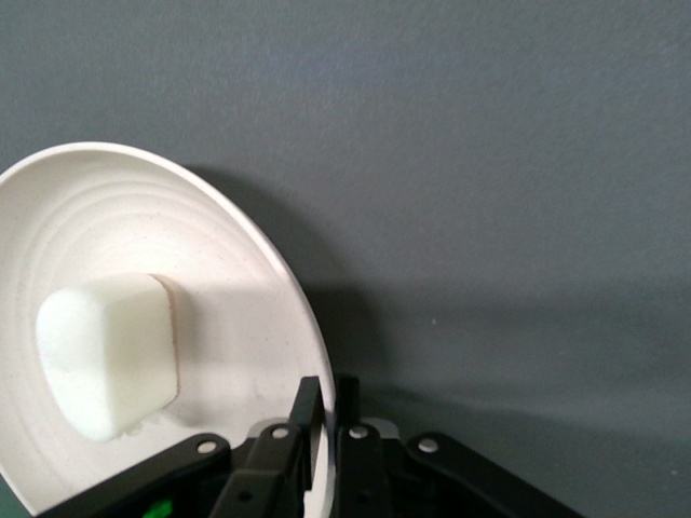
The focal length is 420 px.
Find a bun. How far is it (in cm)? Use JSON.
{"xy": [106, 354], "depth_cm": 15.7}
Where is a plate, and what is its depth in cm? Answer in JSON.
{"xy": [162, 227], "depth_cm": 18.2}
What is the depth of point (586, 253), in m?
0.133
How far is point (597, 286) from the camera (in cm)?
13.4
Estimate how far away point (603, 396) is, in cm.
14.0
